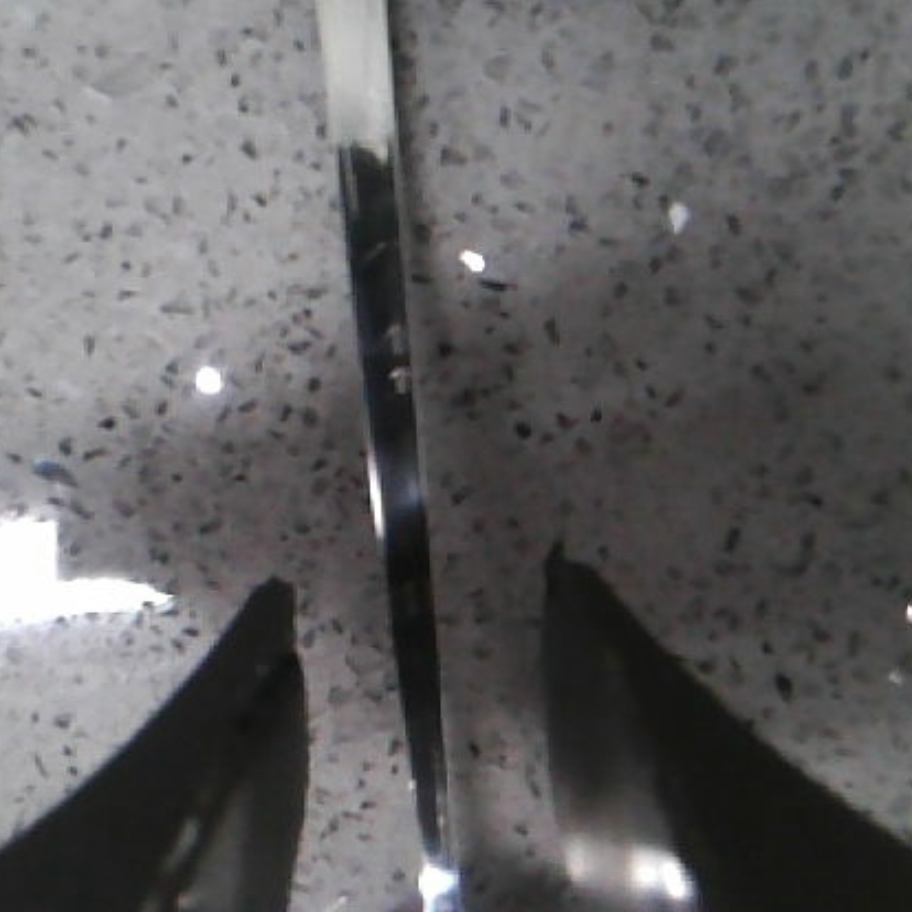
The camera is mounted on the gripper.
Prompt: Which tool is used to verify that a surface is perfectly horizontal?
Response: A spirit level

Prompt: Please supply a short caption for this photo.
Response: Gripper fingers flanking a shiny metal handle

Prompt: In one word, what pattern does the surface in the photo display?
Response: Speckled

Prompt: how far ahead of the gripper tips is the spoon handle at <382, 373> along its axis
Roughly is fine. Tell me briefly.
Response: Close to 3 centimetres.

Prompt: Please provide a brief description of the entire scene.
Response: A long, narrow, shiny metal object, resembling a utensil handle, lies on a grey speckled surface. Two dark gripper fingers extend from the bottom of the view, one on either side of it. Bright reflections of light are visible on the surface.

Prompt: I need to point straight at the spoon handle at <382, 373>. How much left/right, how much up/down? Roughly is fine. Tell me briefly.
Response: Move the gripper 1 centimetre to the left and 2 centimetres up.

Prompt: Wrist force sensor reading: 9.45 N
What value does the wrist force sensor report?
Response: 9.45 N

